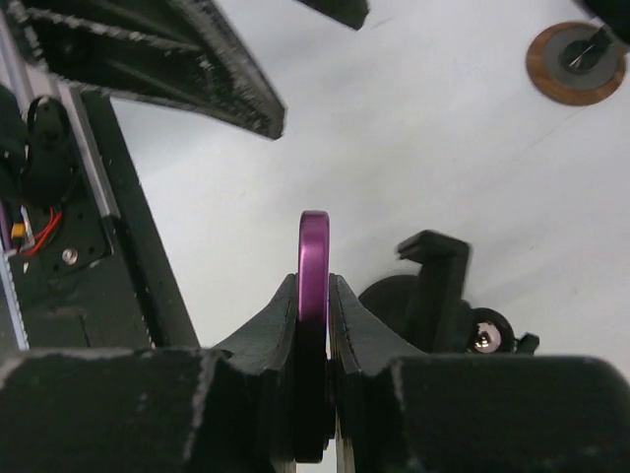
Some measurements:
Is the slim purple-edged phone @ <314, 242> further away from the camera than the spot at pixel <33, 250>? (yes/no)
No.
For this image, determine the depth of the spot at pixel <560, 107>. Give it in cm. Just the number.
38
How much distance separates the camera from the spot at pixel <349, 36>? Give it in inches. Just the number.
17
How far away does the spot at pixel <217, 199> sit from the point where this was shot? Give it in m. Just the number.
0.40
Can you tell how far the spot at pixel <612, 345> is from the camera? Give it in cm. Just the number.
33
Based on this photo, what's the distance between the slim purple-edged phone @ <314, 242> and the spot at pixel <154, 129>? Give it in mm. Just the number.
379
